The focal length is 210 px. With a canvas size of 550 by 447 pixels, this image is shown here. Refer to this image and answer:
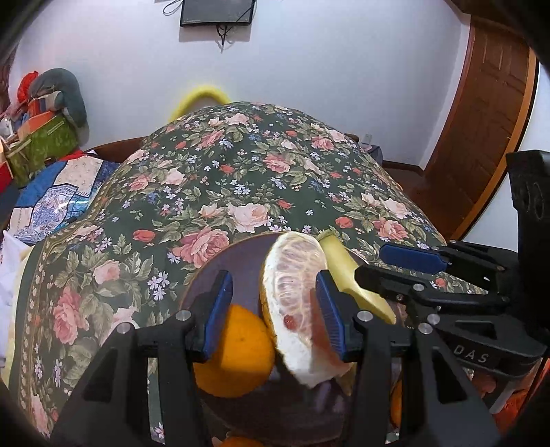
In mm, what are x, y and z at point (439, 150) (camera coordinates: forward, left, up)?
(1552, -1646, 718)

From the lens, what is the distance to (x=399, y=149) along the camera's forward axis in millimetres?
1698

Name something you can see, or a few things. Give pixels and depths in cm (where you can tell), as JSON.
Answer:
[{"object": "peeled pomelo wedge", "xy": [295, 295], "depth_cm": 13.2}, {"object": "wooden door", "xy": [481, 137]}, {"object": "dark round plate", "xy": [240, 254], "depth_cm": 18.8}]

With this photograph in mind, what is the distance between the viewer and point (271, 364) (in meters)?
0.11

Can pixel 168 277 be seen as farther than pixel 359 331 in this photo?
Yes

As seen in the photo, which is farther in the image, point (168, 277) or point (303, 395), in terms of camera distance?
point (168, 277)

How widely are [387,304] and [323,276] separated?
0.09 m

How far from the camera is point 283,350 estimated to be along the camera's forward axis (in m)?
0.11

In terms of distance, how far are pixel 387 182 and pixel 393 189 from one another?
0.116ft

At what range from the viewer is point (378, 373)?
0.151 feet

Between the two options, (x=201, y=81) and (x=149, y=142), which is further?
(x=201, y=81)

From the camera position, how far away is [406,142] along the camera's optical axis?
5.397 ft

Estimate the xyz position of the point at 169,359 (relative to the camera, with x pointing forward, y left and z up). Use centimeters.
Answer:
(5.1, 3.4, -4.5)

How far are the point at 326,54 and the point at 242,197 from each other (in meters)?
1.32

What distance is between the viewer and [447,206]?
5.053 ft

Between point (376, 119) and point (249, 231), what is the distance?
1.68m

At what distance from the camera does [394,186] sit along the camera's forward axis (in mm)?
450

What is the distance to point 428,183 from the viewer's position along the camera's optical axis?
176.6 centimetres
